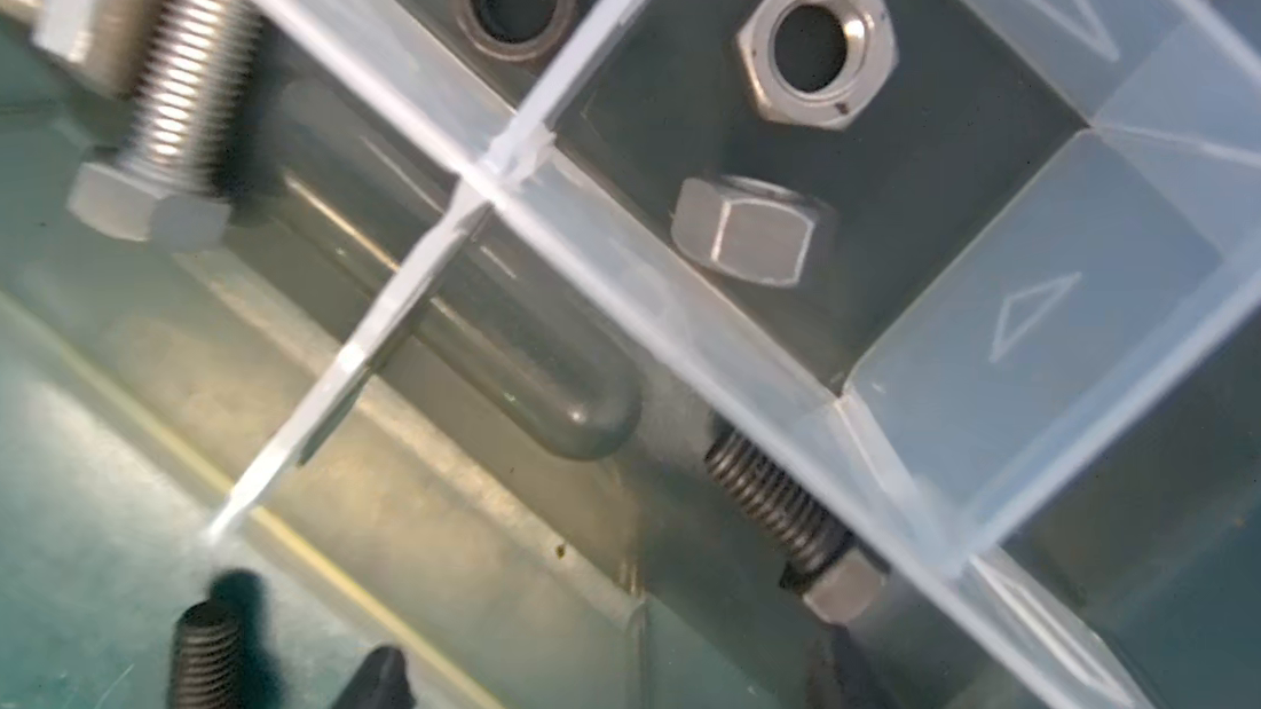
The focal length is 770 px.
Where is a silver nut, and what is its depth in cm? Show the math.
Position in the image: (837, 95)
Edges: (735, 35), (897, 57)
Size in the image = sqrt((897 - 735)**2 + (57 - 35)**2) = 163 px
True size ~ 2.6 cm
Distance = focal length * true size / size in the image = 770 * 2.6 / 163 = 12.3 cm
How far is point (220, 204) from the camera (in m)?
0.136
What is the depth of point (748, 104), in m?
0.138
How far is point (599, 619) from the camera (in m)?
0.153
